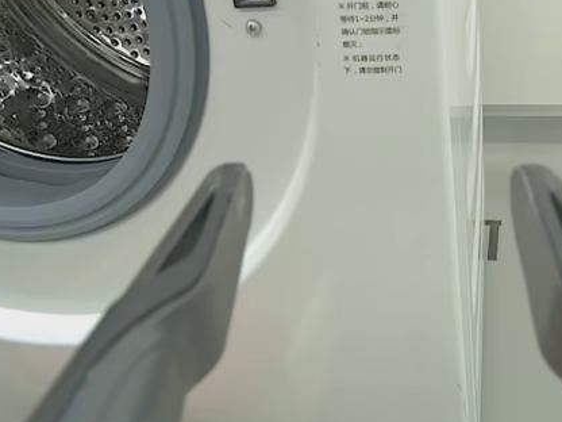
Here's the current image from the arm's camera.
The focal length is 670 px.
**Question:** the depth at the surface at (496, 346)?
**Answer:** The depth of the surface at (496, 346) is 686 mm.

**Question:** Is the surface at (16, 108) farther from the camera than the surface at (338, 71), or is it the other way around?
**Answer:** Between the surface at (16, 108) and the surface at (338, 71), the greater distance from the camera belongs to the surface at (16, 108).

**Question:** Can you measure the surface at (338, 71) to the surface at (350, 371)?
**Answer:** The surface at (350, 371) lies at a distance from the surface at (338, 71) of about 210 mm.

